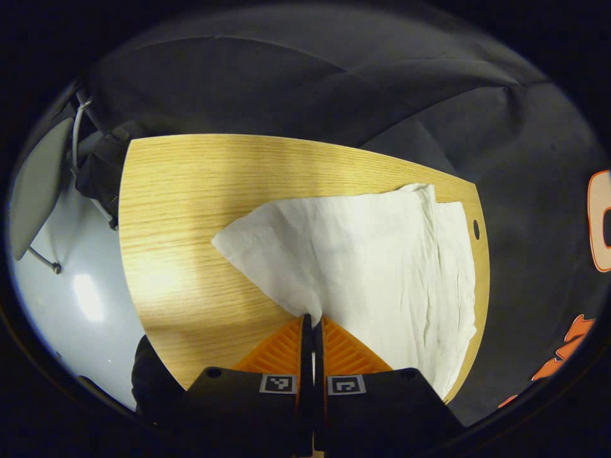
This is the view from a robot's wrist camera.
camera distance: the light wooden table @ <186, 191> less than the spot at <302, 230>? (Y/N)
Y

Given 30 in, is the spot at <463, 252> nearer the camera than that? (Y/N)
Y

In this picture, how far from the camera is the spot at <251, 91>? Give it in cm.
39.7 cm

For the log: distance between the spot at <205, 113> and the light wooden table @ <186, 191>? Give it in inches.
21.8 in

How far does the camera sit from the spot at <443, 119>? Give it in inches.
15.9 in

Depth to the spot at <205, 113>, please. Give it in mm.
465 mm

